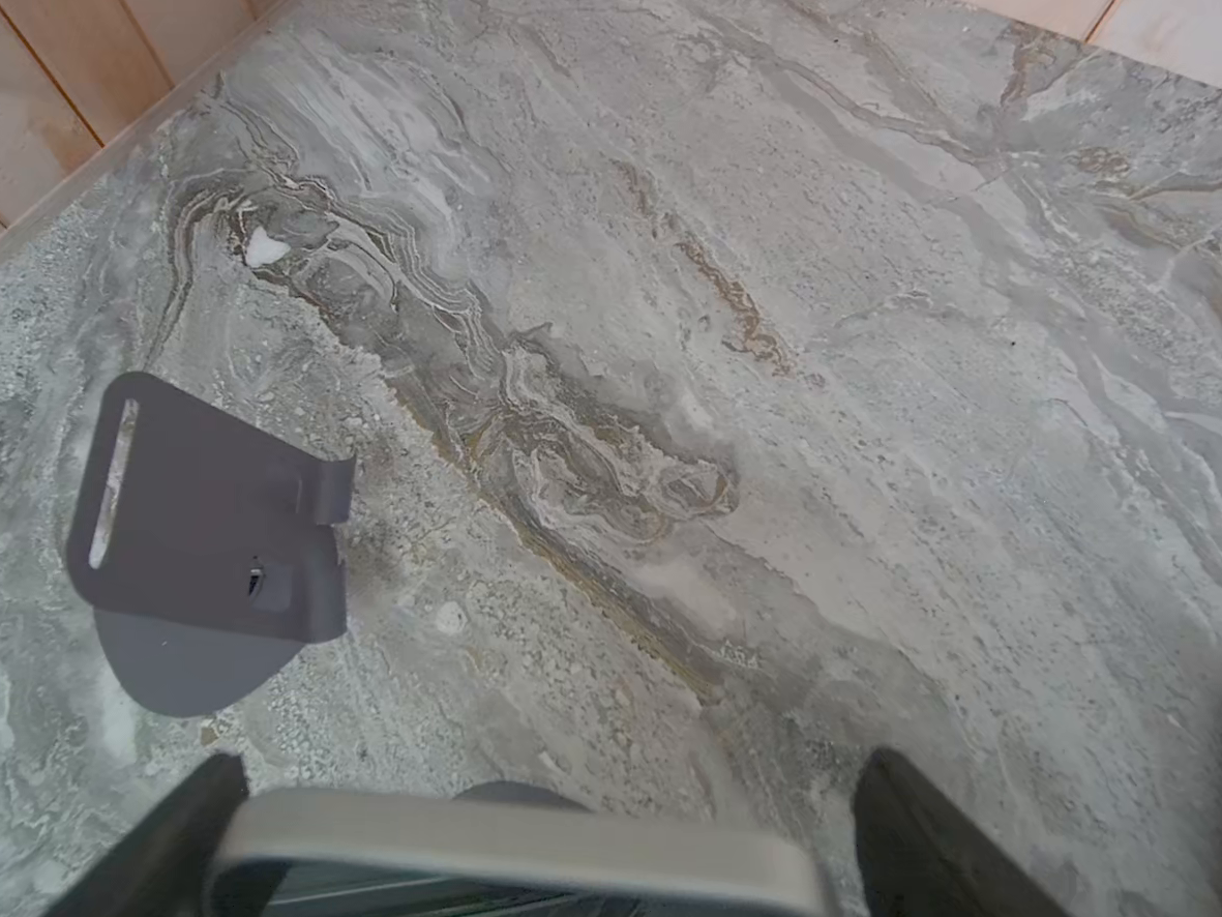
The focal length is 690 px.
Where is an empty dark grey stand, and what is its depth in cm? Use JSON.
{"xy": [205, 538], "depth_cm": 19.5}
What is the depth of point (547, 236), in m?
0.31
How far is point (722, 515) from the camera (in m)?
0.25
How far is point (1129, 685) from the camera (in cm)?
21.7
